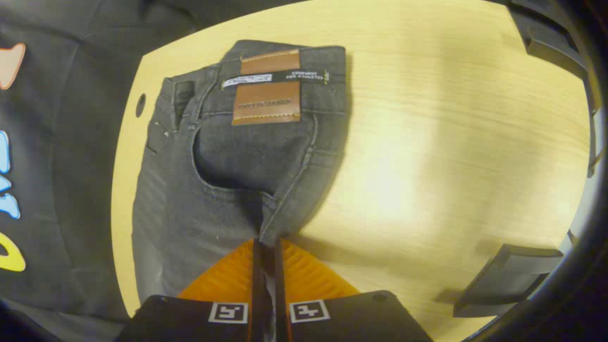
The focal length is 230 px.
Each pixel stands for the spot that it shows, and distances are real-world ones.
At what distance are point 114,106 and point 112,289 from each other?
2.726ft

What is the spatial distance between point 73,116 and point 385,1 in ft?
2.344

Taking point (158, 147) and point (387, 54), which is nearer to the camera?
point (387, 54)

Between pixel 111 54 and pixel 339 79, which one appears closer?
pixel 339 79

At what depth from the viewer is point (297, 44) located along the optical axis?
16.0 cm

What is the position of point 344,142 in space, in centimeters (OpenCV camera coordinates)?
(2.6, -2.0, 14.2)

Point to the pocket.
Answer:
(244,159)

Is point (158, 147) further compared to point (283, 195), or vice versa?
point (158, 147)

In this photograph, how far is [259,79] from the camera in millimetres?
149

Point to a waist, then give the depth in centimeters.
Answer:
[321,80], 13.5 centimeters

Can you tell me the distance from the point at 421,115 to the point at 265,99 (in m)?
0.104

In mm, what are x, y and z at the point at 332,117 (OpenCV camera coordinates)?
(19, -37, 136)

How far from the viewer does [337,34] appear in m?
0.143

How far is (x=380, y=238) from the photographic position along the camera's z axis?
5.17 inches

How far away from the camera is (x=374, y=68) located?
132 mm

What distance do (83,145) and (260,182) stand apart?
0.618 meters

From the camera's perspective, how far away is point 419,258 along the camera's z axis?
118mm

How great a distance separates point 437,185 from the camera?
4.55 inches

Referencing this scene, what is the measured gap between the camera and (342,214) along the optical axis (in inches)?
5.68
